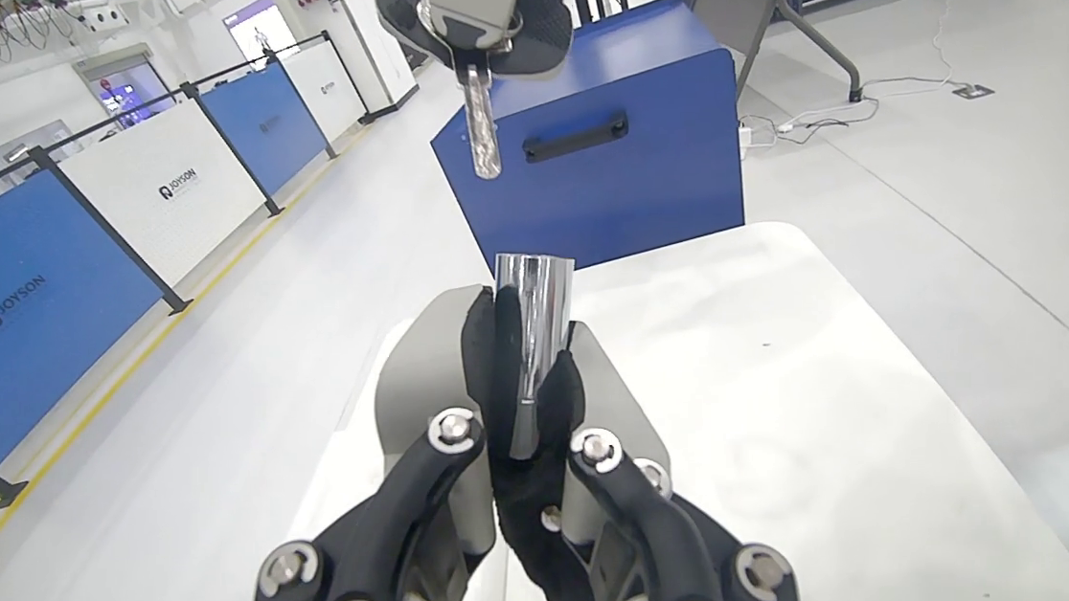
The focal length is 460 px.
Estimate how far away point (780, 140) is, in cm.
208.0
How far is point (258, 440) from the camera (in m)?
1.644
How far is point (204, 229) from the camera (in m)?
3.411
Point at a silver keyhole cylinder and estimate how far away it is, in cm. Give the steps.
Pixel: (542, 282)
Edges: (525, 458), (535, 254)
Span in pixels = sqrt((535 - 525)**2 + (458 - 254)**2) = 204 px
Actual span ~ 5.0 cm
Depth = focal length * actual span / span in pixels = 460 * 5.0 / 204 = 11.3 cm
